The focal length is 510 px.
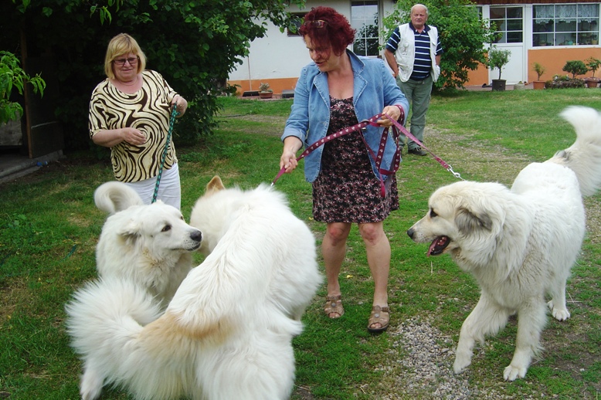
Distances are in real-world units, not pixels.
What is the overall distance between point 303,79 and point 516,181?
1.84m

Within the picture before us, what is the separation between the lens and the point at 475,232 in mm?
3043

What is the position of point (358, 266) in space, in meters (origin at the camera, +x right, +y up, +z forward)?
(0.56, -0.63, 4.83)

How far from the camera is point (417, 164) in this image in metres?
8.21

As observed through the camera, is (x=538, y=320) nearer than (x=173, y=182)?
Yes

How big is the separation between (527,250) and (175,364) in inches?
85.9

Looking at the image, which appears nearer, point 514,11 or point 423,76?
point 423,76

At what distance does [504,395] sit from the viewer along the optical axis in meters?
3.02

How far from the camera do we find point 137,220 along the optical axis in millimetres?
3131

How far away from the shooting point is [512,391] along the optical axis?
3.04 m

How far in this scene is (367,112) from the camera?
3549 millimetres

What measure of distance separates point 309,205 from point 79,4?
13.7ft

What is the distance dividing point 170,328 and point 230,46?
295 inches

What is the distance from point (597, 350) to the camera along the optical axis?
11.1 feet

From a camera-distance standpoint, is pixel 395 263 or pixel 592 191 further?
pixel 395 263

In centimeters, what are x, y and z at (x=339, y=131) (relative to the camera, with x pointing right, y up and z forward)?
(27, 48, 354)

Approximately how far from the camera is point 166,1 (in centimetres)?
732

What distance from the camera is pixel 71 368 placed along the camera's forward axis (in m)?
3.39

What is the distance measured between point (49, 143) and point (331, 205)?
22.9 ft

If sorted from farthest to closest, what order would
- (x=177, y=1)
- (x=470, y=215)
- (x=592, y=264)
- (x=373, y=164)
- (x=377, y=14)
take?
(x=377, y=14)
(x=177, y=1)
(x=592, y=264)
(x=373, y=164)
(x=470, y=215)

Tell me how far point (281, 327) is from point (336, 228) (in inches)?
59.5

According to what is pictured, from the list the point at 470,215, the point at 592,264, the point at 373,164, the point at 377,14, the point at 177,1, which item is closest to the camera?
the point at 470,215

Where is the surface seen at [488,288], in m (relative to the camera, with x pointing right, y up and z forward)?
(1.20, -0.57, 3.25)
